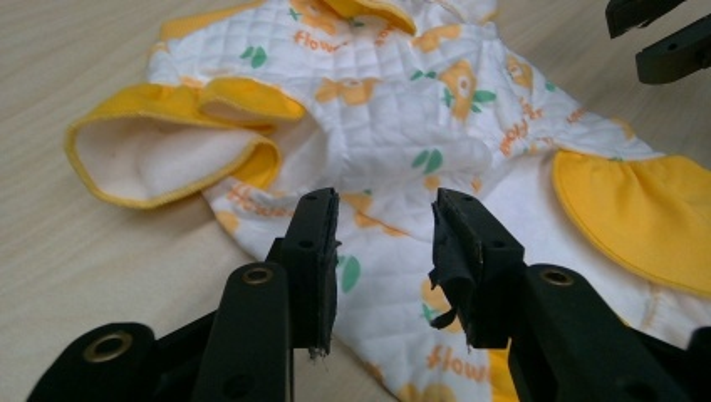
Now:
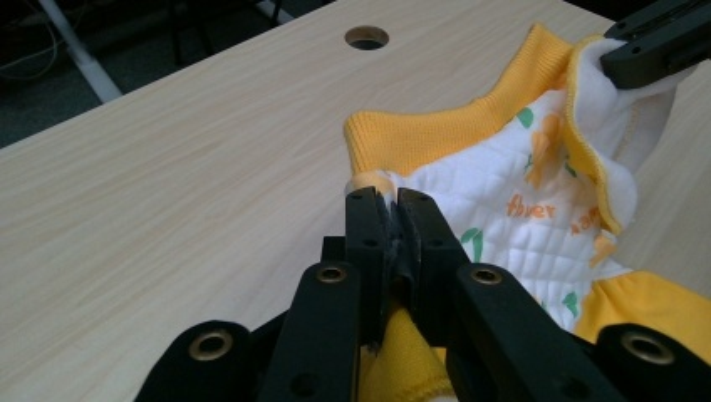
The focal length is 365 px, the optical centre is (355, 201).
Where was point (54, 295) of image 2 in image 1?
out of view
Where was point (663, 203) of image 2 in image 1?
[585, 28]
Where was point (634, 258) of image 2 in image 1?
[548, 71]
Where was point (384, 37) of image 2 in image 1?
out of view
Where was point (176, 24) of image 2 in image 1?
out of view
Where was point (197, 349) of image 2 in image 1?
on the gripper
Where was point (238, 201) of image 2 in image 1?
out of view
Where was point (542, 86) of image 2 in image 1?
out of view
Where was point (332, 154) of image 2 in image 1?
out of view
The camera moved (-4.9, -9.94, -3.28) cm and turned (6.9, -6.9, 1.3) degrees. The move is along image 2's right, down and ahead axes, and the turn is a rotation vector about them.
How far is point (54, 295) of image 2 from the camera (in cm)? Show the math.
Match in image 1: out of view, so can't triangulate
Depth by eye ≈ 23.1 cm
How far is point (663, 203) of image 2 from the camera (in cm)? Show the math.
Match in image 1: (585, 28)
Lens distortion: small
With the camera's turn undone = (585, 28) rotated by (-6.9, 6.9, -1.3) degrees = (634, 61)
Shift in y = 61 - 203 = -142 px
Pixels from centre = 61 - 201 = -140 px
Depth = (focal length * move down - pixels from centre * move ahead) / shift = (365 * (-9.94) - (-140) * (-3.28)) / (-142) = (-3628.1 - 459.2) / (-142) = -4087.3 / (-142) = 28.8 cm
